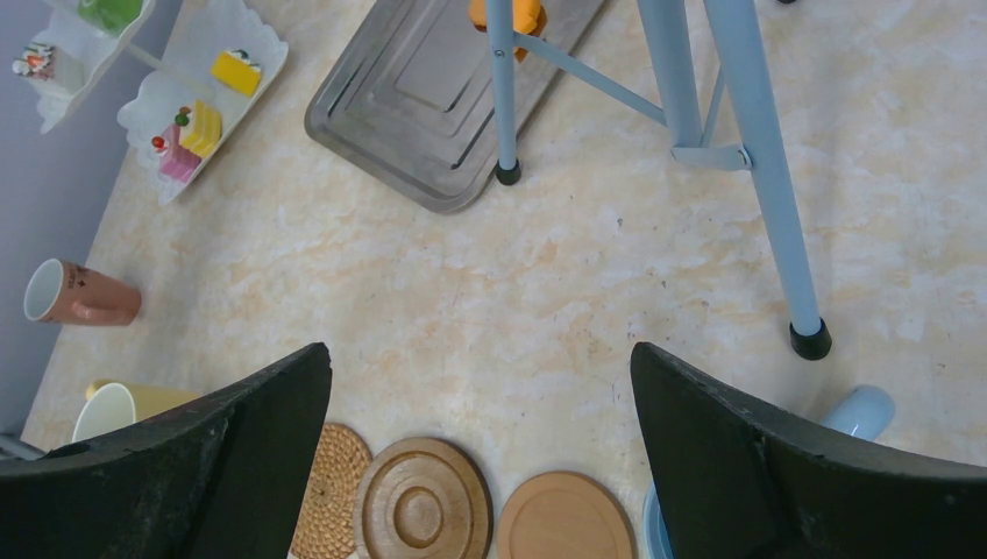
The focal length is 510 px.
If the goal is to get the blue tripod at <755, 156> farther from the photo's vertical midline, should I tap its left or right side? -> Left
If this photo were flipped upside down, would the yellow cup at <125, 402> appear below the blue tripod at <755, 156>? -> No
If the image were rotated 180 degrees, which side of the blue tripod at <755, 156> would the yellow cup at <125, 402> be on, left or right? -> Right
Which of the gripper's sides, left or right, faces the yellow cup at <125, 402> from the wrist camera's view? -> Left
